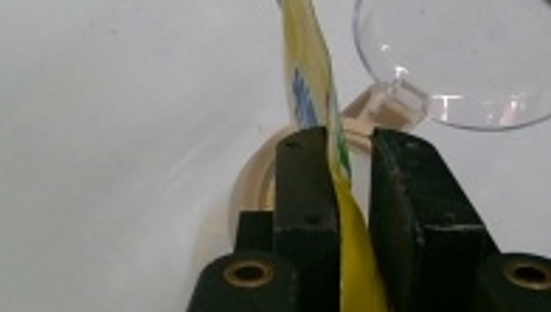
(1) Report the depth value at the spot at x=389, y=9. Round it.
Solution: Depth: 21 cm.
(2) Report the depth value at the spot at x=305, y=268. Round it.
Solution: Depth: 8 cm.
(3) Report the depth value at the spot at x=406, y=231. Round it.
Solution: Depth: 8 cm.
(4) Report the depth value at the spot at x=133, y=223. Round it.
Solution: Depth: 29 cm.
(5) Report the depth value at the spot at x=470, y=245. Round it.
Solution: Depth: 8 cm.
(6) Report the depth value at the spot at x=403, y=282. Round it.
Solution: Depth: 8 cm.
